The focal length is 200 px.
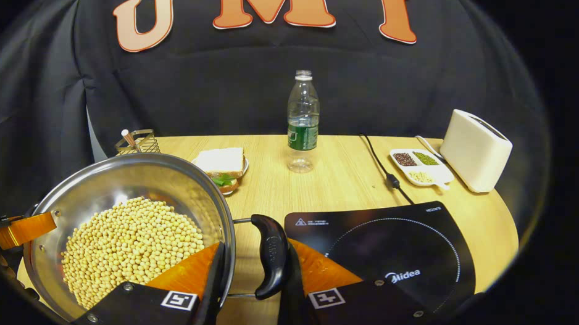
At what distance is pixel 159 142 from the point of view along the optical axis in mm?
556

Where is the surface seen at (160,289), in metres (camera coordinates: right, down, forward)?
(-0.056, 0.071, 0.059)

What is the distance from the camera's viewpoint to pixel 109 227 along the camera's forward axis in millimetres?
161

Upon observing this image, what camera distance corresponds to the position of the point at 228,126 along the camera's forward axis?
635mm

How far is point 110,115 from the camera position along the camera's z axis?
0.522 meters

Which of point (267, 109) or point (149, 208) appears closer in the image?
point (149, 208)

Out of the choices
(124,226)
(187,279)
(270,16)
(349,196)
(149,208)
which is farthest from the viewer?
(270,16)

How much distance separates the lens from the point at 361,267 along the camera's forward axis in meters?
0.187

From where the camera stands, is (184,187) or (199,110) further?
(199,110)

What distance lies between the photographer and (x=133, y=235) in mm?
163

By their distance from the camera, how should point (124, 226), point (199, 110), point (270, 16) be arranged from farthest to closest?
point (199, 110) > point (270, 16) > point (124, 226)

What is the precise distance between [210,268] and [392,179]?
0.376m

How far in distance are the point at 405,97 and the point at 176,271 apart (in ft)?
2.507

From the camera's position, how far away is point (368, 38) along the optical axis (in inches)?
18.24

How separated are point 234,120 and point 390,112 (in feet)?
1.792

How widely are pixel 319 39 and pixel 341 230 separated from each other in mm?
559

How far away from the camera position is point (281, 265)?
0.358ft

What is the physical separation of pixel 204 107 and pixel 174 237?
1.734ft

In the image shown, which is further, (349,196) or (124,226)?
(349,196)

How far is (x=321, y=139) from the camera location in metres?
0.580

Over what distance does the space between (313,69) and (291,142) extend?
30.6 cm

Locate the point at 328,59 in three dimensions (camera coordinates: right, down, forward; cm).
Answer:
(13.4, -34.5, 51.3)

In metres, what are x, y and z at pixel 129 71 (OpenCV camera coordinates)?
(-0.549, -0.376, 0.454)
